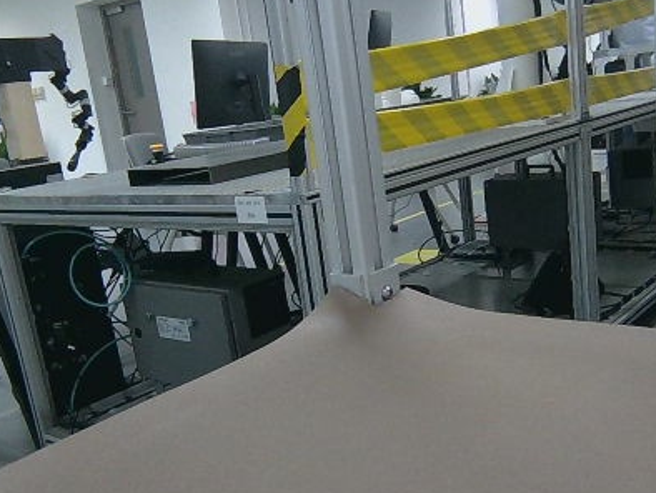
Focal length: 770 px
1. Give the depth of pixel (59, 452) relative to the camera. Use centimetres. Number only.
36.0
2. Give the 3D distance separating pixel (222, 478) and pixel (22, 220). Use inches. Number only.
74.5
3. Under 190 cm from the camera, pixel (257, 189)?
yes
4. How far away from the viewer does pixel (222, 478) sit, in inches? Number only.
12.4
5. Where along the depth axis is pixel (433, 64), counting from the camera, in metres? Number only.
1.711
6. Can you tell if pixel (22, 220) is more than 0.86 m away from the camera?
yes
